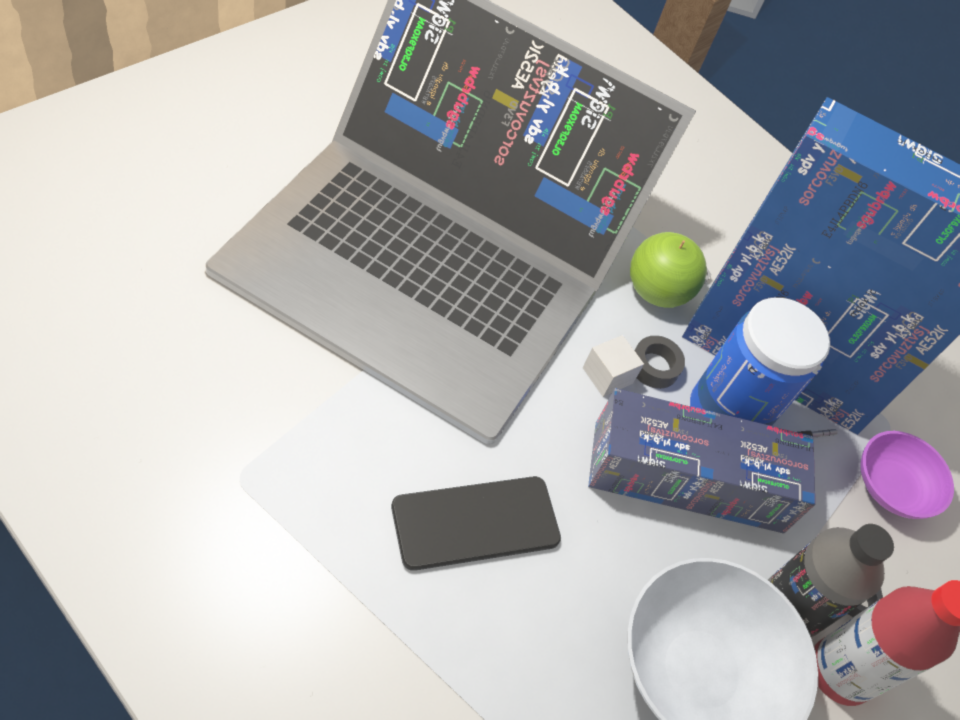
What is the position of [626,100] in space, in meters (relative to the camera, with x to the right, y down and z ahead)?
(0.142, -0.251, 0.969)

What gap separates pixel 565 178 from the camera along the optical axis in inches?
39.73

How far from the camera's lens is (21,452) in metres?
0.839

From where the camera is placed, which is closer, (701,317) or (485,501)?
(485,501)

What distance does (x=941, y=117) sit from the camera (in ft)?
8.454

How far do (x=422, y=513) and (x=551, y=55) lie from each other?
46.2 centimetres

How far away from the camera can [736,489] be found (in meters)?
0.876

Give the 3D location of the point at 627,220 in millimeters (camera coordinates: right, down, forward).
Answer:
(148, -140, 1001)

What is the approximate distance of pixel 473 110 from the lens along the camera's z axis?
102.0 cm

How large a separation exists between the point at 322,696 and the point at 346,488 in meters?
0.178

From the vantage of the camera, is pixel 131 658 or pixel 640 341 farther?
pixel 640 341

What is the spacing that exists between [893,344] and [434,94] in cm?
50.9

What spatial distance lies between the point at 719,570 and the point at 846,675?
0.128 meters

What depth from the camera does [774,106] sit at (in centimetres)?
247.9

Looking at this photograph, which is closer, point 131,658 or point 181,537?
point 131,658

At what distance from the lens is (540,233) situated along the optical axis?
1.034 metres

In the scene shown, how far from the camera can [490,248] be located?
103.5 centimetres
